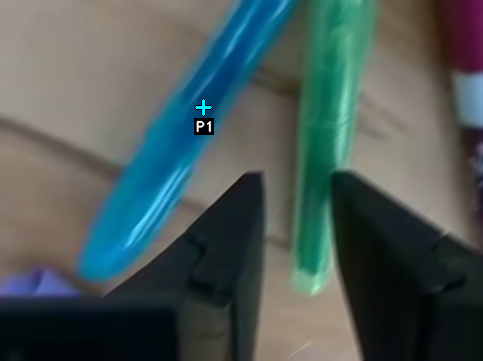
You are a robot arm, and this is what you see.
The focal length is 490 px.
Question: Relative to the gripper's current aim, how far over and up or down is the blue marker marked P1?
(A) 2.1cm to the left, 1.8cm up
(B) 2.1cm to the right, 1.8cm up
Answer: (A) 2.1cm to the left, 1.8cm up

